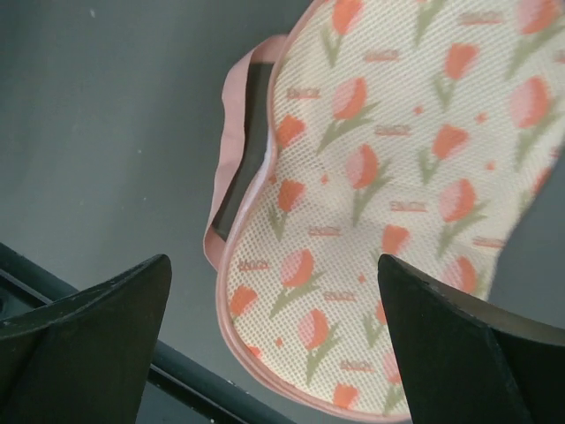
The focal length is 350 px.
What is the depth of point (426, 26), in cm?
20.6
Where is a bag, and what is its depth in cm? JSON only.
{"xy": [415, 112], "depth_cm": 22.1}
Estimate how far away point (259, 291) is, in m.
0.242
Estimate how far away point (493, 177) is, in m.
0.215
